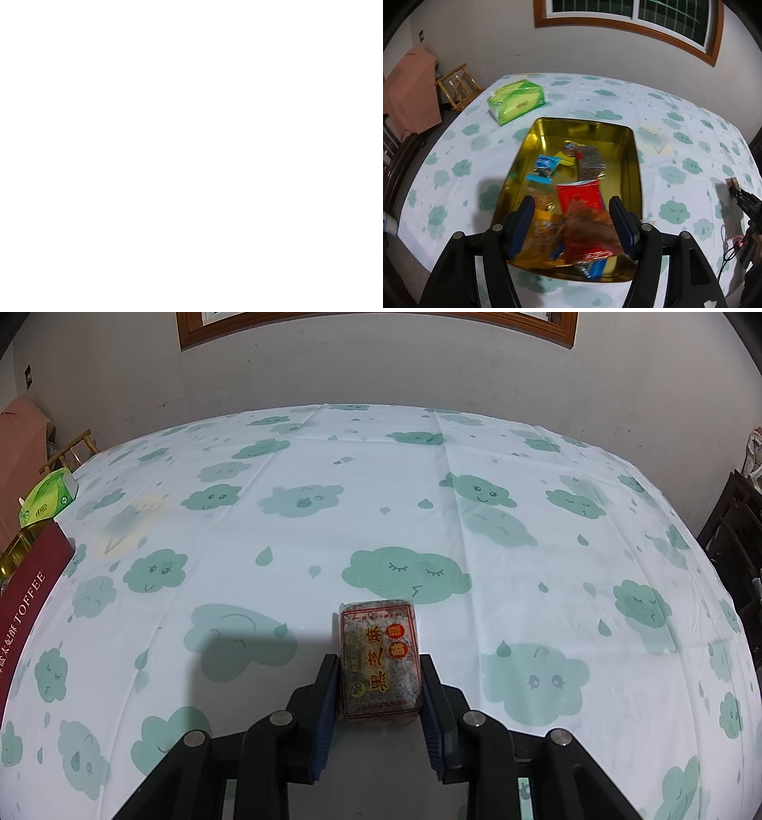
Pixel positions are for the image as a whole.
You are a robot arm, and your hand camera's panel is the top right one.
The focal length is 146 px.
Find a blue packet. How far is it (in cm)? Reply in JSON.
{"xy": [544, 166], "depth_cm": 21.7}
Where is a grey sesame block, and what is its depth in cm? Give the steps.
Position in the image: (590, 163)
Opposite edges: (577, 164), (603, 160)
Apparent span = √((603 − 577)² + (164 − 160)²) = 26 px
Physical span ≈ 3.8 cm
Depth = focal length × physical span / apparent span = 146 × 3.8 / 26 = 21.3 cm
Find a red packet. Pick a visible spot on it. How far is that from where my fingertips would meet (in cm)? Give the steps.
Where the fingertips would meet: at (571, 199), depth ≈ 13.1 cm
Red packet: at (580, 197), depth ≈ 18.1 cm
Forward = object depth − fingertip depth = 18.1 − 13.1 = 5.0 cm
Right of the fingertips ≈ 1.0 cm
Down from the fingertips ≈ 1.1 cm
Distance = √(forward² + right² + down²) = √(5.0² + 1.0² + 1.1²) = 5.2 cm
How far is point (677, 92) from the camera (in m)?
0.926
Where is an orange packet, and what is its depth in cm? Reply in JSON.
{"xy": [541, 227], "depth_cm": 14.8}
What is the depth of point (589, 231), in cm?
13.1
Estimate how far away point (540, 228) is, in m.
0.148
